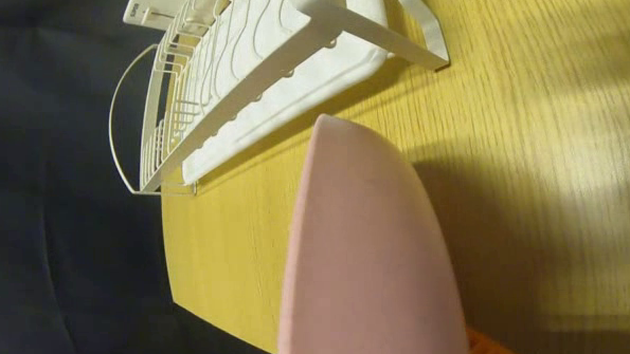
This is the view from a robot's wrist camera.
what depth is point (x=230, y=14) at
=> About 39.5cm
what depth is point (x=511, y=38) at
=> About 14.6cm
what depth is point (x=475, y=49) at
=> About 16.4cm
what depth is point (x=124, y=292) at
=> About 80.4cm
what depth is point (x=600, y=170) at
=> About 10.9cm
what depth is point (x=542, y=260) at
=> About 12.6cm
